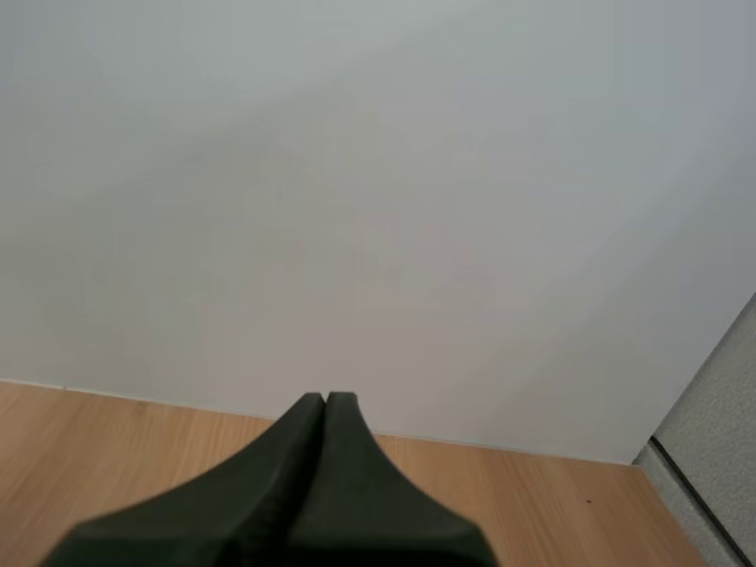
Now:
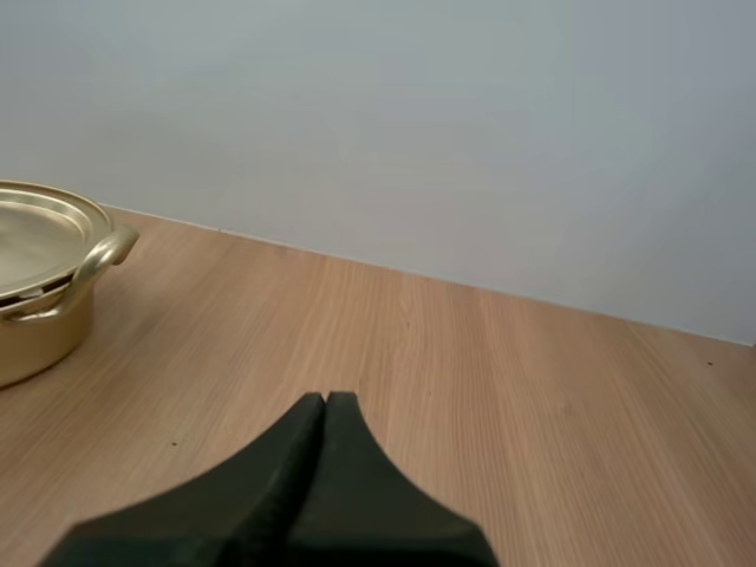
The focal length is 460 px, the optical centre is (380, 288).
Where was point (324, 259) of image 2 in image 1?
[190, 414]
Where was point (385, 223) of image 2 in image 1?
[256, 376]
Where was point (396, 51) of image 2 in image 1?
[250, 218]
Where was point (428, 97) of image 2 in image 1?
[290, 261]
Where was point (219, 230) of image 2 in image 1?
[65, 387]
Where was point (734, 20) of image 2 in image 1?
[587, 201]
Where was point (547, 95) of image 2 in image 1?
[416, 260]
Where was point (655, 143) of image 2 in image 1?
[526, 301]
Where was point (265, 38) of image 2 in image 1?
[96, 202]
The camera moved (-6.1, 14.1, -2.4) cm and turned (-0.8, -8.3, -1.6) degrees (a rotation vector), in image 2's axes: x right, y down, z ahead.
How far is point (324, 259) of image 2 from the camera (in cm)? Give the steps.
Match in image 1: (190, 414)
Lens distortion: small
Without the rotation = (190, 414) rotated by (0.8, 8.3, 1.6) degrees = (261, 397)
Disparity in y = 397 - 259 = 138 px
Pixels from centre = 397 - 288 = 109 px
Depth = (focal length · move down - pixels from centre · move ahead) / disparity = (460 · 14.1 - 109 · (-2.4)) / 138 = (6486 - (-261.6)) / 138 = 6747.6 / 138 = 48.9 cm
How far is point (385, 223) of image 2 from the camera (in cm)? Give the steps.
Match in image 1: (256, 376)
Lens distortion: small
Without the rotation = (256, 376) rotated by (0.8, 8.3, 1.6) degrees = (323, 365)
Disparity in y = 365 - 223 = 142 px
Pixels from centre = 365 - 288 = 77 px
Depth = (focal length · move down - pixels from centre · move ahead) / disparity = (460 · 14.1 - 77 · (-2.4)) / 142 = (6486 - (-184.8)) / 142 = 6670.8 / 142 = 47.0 cm
